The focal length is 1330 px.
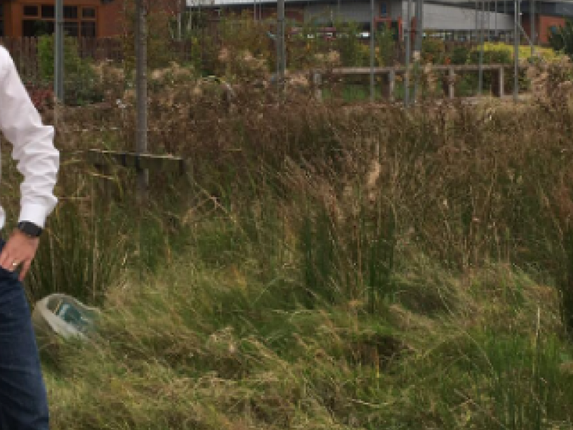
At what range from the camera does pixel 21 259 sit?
9.52 feet

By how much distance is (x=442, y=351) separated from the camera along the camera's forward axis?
4.23 meters

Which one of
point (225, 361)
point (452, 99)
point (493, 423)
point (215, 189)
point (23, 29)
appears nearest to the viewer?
point (493, 423)

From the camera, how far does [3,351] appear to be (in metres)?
2.94

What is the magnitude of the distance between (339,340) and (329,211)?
0.71 m

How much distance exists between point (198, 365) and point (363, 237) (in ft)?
2.73

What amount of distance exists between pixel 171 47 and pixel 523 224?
425 inches

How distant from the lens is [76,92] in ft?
53.1

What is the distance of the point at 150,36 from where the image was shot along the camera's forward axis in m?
15.6

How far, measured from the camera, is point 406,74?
937 centimetres

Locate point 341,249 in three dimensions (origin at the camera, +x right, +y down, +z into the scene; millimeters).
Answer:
(198, 125, 4778)

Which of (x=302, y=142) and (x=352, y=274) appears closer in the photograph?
(x=352, y=274)

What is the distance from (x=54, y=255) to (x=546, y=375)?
2.06 m

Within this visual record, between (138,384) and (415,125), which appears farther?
(415,125)

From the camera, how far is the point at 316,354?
427 centimetres

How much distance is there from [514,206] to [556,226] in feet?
2.84

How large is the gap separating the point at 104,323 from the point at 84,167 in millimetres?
1948

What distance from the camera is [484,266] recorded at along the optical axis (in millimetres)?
5067

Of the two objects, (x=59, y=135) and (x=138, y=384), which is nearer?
(x=138, y=384)

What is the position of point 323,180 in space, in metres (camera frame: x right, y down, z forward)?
(0.15, -0.14, 5.29)

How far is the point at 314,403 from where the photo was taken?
3.84 m

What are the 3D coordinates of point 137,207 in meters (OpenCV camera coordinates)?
(-0.71, -0.04, 6.44)

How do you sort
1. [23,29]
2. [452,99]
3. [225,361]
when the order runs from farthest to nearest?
[23,29], [452,99], [225,361]
